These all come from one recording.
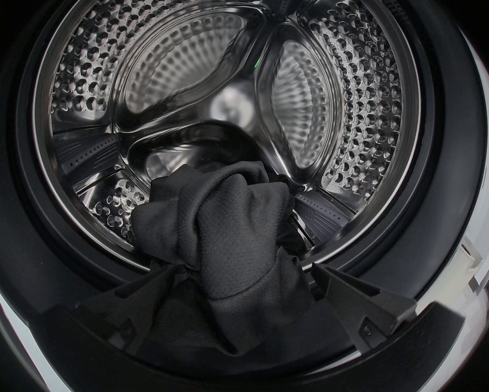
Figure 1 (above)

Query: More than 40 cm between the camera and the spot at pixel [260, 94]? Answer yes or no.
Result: no
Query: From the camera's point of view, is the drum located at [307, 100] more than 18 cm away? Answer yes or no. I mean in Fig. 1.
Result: yes
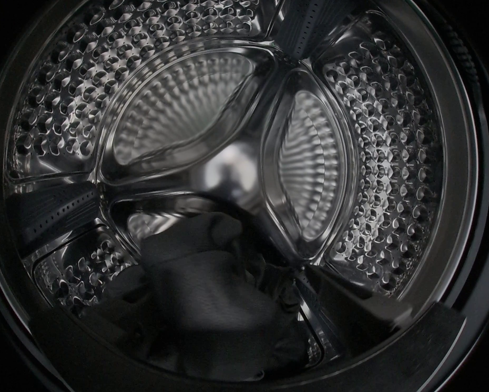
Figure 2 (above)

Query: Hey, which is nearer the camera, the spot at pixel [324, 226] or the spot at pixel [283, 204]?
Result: the spot at pixel [283, 204]
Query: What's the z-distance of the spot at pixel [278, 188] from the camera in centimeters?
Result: 20.1 cm
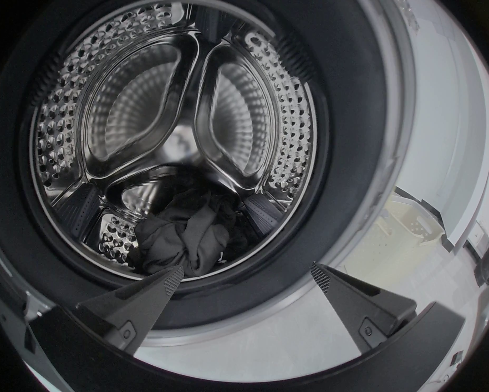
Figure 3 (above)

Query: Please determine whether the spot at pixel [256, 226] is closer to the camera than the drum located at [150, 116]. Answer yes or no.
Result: no
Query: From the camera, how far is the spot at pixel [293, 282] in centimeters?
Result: 14.1 cm
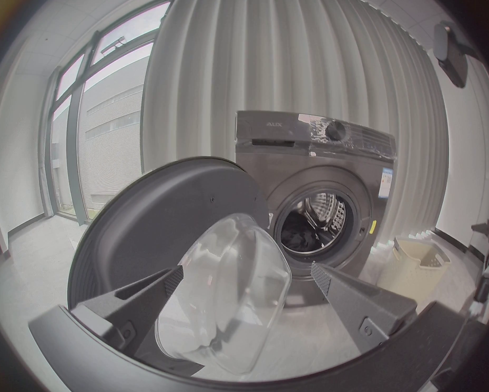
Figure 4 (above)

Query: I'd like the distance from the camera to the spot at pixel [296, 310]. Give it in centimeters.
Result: 52.9 cm
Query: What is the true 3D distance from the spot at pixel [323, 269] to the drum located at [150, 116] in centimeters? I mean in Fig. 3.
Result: 34.5 cm
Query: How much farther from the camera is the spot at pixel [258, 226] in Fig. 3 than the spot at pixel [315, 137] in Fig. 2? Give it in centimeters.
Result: 9.7 cm
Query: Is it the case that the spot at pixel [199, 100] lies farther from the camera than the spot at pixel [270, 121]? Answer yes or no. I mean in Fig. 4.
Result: yes
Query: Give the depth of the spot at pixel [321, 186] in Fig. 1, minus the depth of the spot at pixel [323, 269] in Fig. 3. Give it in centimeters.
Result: 21.8 cm
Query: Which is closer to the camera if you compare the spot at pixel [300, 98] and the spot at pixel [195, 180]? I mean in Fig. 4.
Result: the spot at pixel [195, 180]
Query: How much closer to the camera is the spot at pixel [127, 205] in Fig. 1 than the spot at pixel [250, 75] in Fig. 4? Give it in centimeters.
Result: 44.4 cm
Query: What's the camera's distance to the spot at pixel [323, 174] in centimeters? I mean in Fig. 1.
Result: 30.3 cm
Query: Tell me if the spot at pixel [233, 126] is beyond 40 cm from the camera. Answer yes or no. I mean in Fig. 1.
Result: no
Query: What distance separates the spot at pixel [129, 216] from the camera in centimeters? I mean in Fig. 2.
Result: 19.9 cm
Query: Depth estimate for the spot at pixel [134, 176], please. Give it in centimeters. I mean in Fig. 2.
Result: 18.1 cm
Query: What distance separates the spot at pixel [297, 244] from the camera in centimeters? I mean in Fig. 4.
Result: 54.2 cm
